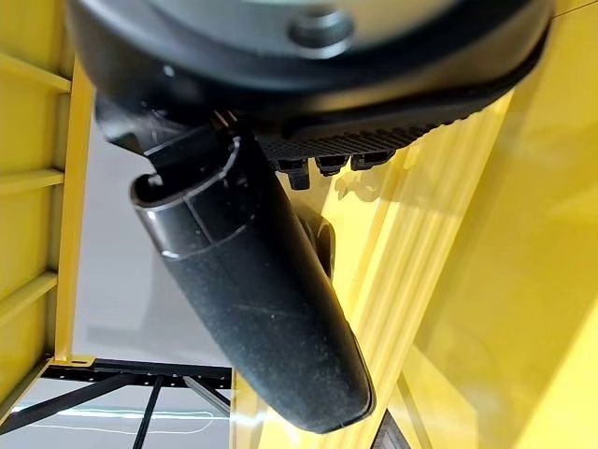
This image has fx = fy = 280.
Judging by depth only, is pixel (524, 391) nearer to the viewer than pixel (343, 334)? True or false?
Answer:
false
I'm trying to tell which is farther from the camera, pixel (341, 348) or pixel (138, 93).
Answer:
pixel (341, 348)
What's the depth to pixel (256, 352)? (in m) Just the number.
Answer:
0.066
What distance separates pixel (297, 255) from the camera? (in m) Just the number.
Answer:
0.061
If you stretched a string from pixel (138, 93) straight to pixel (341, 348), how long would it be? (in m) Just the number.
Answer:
0.070
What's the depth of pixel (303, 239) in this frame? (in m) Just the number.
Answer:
0.065
